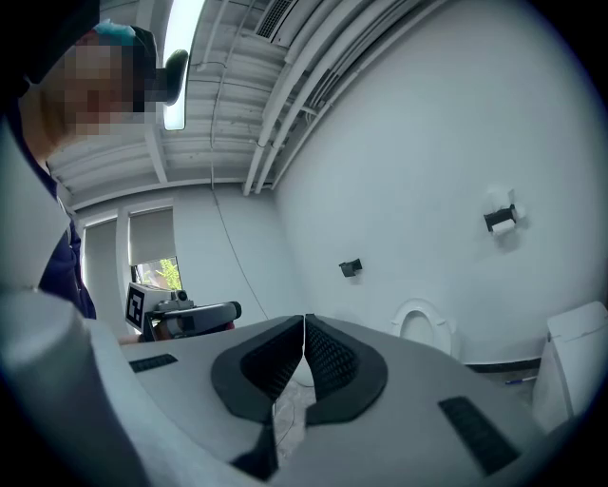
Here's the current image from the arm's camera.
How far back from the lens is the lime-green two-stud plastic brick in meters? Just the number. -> not in the image
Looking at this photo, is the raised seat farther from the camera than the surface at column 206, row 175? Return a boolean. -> false
